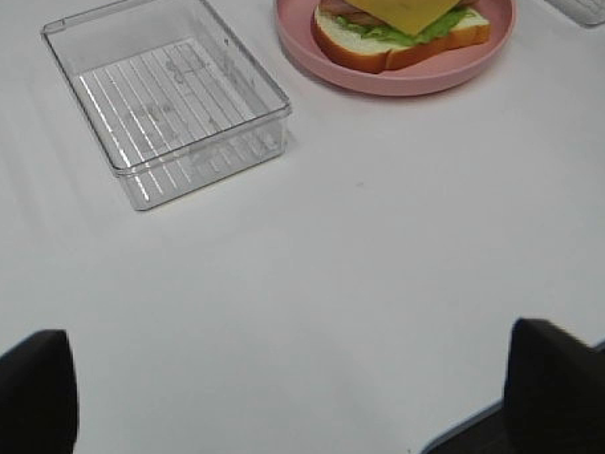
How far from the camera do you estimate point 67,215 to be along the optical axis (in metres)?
0.461

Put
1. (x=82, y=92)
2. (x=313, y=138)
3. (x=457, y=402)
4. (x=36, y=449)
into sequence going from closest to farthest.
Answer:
(x=36, y=449), (x=457, y=402), (x=313, y=138), (x=82, y=92)

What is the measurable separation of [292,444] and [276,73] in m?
0.317

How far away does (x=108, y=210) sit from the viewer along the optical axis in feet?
1.521

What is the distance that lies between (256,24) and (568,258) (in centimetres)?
34.2

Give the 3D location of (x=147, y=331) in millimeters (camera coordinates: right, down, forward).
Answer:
(-95, 64, 404)

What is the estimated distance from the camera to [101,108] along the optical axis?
531mm

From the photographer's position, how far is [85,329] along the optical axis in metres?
0.405

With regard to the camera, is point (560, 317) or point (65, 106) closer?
point (560, 317)

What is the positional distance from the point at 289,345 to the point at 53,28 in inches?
12.86

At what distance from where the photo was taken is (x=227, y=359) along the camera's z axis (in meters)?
0.392

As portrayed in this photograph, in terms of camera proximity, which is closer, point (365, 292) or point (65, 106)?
point (365, 292)

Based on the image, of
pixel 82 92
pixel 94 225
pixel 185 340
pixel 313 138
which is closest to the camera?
pixel 185 340

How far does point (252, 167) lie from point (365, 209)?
92 millimetres

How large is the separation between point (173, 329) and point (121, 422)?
6.1 cm

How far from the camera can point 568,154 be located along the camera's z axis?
19.47 inches

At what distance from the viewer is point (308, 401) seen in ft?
1.233

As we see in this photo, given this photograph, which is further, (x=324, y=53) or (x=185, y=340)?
(x=324, y=53)

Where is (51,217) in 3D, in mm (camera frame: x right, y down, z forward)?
(-178, -7, 460)

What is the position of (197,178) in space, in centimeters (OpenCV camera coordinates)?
(-7.6, -3.5, 46.9)

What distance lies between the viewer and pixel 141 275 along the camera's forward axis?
16.90 inches

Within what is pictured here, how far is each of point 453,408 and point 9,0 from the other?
551 millimetres

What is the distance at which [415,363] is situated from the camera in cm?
39.0
